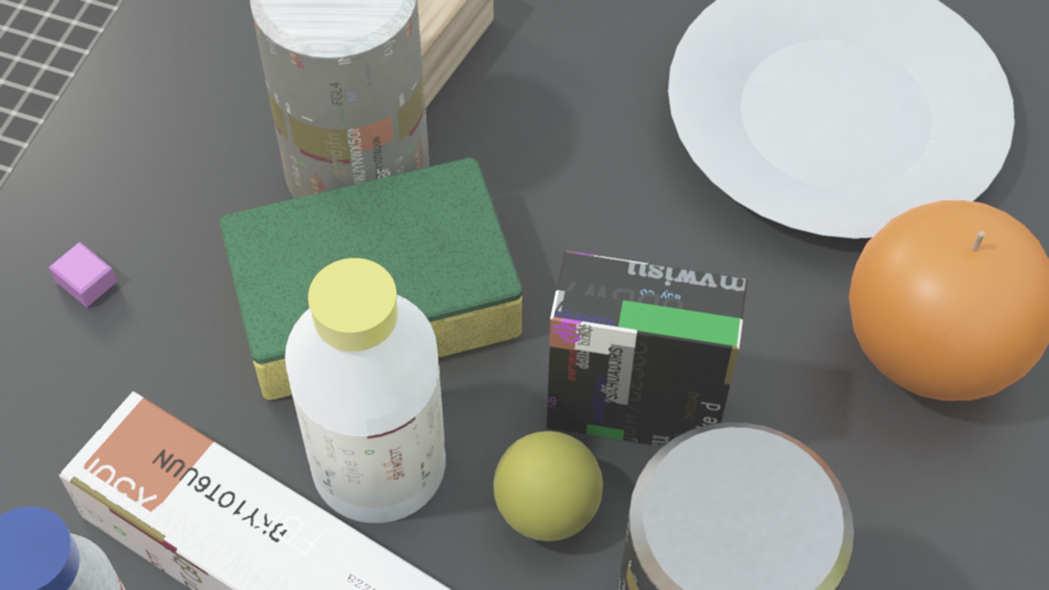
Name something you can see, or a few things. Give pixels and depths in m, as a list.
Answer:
- block (83, 274): 0.692 m
- box (641, 348): 0.601 m

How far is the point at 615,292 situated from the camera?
601mm

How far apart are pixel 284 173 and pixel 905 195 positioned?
27.9cm

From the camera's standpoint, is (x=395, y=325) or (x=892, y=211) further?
(x=892, y=211)

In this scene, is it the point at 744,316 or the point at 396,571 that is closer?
the point at 396,571

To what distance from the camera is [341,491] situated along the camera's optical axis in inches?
24.65

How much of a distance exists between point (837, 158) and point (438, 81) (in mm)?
189

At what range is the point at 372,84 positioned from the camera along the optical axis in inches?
25.25

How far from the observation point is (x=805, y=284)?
0.71 meters

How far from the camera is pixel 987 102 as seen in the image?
0.74m

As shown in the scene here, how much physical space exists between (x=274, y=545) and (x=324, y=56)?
187mm

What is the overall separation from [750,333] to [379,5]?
21.1 centimetres

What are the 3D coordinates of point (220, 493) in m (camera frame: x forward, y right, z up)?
(0.609, -0.115, -0.075)

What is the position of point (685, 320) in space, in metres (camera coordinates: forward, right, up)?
(0.594, 0.059, -0.010)

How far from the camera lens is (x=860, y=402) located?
0.68 metres

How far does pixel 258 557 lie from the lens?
59.5cm

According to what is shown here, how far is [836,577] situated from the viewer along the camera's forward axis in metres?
0.52

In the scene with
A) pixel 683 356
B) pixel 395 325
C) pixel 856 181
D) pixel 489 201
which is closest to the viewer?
pixel 395 325
